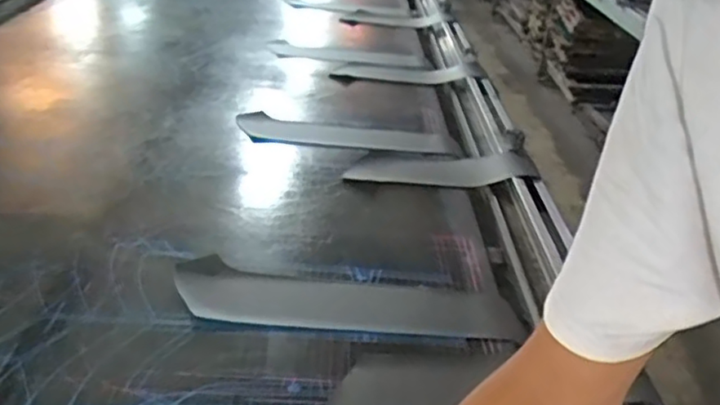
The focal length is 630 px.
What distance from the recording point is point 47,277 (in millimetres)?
764

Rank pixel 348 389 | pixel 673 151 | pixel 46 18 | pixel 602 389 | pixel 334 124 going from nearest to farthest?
pixel 673 151
pixel 602 389
pixel 348 389
pixel 334 124
pixel 46 18

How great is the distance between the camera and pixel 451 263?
88.0 cm

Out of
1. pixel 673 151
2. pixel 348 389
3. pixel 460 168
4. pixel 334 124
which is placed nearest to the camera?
pixel 673 151

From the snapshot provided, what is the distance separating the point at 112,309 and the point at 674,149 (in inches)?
25.01

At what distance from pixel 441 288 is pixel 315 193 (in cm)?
29.1

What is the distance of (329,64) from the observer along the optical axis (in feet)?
5.481

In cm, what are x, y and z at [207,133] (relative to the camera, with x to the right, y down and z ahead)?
(-29.3, -13.3, 121.8)

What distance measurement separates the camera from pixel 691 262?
0.303 metres

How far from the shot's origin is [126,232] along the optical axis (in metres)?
0.870

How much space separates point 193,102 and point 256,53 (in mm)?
409

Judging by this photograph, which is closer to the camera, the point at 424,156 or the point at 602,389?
the point at 602,389

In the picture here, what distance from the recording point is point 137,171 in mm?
1031

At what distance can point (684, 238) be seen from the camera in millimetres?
296

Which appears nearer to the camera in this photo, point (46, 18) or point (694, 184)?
point (694, 184)

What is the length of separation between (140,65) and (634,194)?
136.2 centimetres

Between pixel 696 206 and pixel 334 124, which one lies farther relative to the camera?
pixel 334 124

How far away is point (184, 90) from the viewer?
1.406m

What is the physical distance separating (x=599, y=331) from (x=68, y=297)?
620mm

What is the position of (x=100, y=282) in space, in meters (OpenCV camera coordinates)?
(-0.313, 0.096, 0.767)

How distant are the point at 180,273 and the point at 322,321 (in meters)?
0.191

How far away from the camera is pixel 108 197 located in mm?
954

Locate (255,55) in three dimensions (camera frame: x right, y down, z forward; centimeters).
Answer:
(-27.6, -38.9, 168.1)
